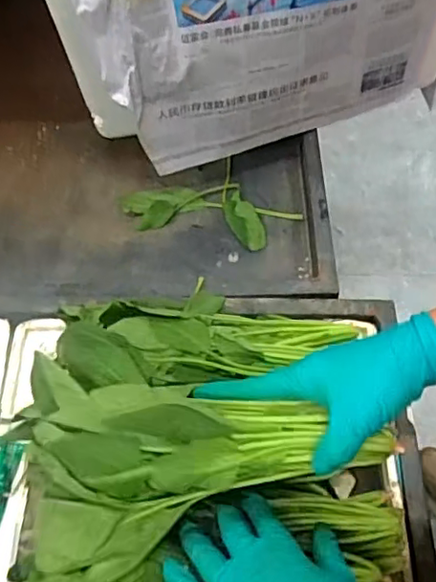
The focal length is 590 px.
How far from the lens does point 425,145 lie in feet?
5.219

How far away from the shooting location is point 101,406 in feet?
1.381

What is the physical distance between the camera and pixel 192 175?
75.5cm

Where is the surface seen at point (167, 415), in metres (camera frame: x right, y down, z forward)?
(-0.032, 0.084, 0.412)

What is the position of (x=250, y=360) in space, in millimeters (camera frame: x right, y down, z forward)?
(30, 59, 512)

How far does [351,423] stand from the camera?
16.06 inches

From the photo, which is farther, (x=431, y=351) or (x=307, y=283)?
(x=307, y=283)

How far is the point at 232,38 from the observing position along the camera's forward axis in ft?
1.932

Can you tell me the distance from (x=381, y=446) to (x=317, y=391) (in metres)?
0.062

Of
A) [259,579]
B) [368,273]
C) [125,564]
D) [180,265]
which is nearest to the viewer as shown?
[259,579]

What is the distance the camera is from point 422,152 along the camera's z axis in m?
1.584

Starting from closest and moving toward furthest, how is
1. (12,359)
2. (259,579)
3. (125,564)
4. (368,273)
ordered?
(259,579) → (125,564) → (12,359) → (368,273)

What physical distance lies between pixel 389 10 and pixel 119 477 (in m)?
0.525

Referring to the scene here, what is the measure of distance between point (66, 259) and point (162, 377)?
0.904 ft

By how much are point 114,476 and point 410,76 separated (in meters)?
0.568

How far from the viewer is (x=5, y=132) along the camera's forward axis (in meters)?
0.812

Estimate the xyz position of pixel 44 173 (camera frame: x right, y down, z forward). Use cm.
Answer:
(-22.2, -15.4, 78.9)

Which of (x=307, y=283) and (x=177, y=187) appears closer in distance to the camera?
(x=307, y=283)

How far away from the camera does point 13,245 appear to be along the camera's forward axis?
73.1 centimetres

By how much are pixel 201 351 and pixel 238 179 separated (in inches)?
12.38

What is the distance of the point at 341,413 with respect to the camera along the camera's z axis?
410 millimetres

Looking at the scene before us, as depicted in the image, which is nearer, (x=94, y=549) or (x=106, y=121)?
(x=94, y=549)

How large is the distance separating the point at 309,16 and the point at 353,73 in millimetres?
109
